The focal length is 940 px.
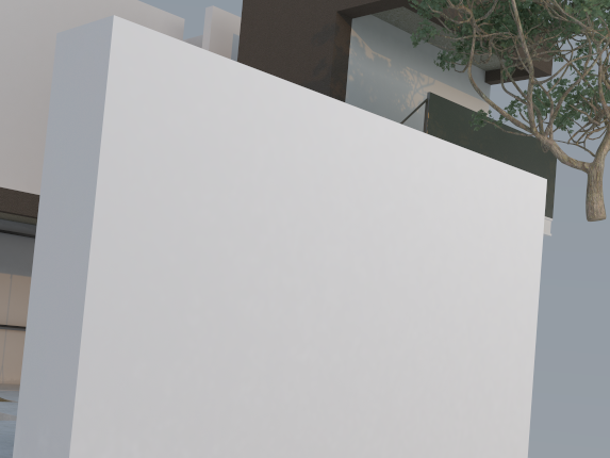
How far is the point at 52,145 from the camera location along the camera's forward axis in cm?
466

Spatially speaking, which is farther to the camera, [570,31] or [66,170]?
[570,31]

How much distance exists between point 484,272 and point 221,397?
2658 mm

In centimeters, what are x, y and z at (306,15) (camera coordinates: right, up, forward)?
(0, 276, 1239)

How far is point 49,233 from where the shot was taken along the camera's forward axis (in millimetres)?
4567

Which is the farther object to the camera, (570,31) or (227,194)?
(570,31)

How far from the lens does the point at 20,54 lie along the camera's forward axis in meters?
12.6

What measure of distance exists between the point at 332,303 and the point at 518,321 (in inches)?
85.2

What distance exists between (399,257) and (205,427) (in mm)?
1900

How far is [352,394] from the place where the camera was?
5.73 metres

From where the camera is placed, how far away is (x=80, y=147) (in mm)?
4492

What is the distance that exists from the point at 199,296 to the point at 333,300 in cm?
107

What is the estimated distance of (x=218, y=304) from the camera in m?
4.92

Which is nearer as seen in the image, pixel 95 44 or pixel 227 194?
pixel 95 44

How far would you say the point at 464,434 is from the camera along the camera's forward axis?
663cm

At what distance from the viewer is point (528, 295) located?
7312 mm

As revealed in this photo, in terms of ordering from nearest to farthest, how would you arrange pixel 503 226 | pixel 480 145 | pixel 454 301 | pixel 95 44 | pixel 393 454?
pixel 95 44, pixel 393 454, pixel 454 301, pixel 503 226, pixel 480 145

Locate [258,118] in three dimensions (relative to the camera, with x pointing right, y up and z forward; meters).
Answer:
(-0.26, 0.60, 5.17)

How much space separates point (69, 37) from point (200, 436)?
2134mm

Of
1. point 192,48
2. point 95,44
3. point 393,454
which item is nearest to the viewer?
point 95,44

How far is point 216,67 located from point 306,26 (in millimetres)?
7632

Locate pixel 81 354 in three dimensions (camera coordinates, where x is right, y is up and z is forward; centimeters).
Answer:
(-103, -58, 426)

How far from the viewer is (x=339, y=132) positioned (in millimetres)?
5679
